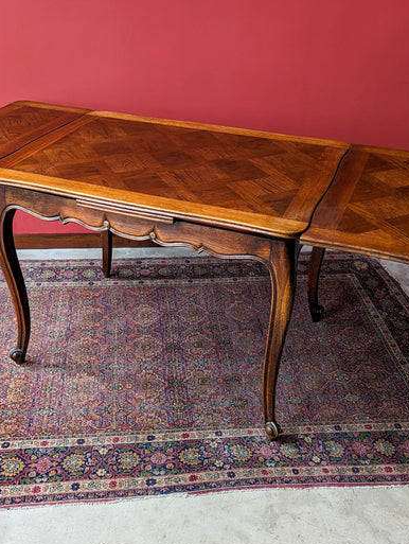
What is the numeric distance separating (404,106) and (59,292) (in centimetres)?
186

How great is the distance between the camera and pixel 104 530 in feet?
5.35

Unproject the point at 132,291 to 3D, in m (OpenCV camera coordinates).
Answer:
(-0.33, 0.09, 2.64)

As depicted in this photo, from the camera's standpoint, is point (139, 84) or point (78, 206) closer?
point (78, 206)

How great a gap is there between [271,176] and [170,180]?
0.33 meters

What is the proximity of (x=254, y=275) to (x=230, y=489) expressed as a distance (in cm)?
123

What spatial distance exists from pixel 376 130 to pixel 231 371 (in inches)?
56.7

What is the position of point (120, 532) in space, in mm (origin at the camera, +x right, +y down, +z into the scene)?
(-239, 736, 1629)

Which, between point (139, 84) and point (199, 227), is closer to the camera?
point (199, 227)

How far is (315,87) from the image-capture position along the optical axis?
2703 mm

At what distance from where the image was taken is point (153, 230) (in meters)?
1.67

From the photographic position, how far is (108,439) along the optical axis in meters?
1.91

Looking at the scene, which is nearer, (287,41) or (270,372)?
(270,372)

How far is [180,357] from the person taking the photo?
89.0 inches

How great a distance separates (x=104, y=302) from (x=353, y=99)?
1525 mm

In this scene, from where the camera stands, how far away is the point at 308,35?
2586 millimetres

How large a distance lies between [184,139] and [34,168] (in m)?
0.58

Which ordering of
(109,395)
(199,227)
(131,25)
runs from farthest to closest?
(131,25), (109,395), (199,227)

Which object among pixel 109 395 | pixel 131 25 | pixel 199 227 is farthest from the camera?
pixel 131 25

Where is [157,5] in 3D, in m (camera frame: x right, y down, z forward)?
(-0.21, -1.19, 2.50)

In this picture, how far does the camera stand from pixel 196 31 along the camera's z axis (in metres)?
2.56

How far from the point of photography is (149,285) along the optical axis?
2.69m

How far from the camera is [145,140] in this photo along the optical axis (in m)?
2.05
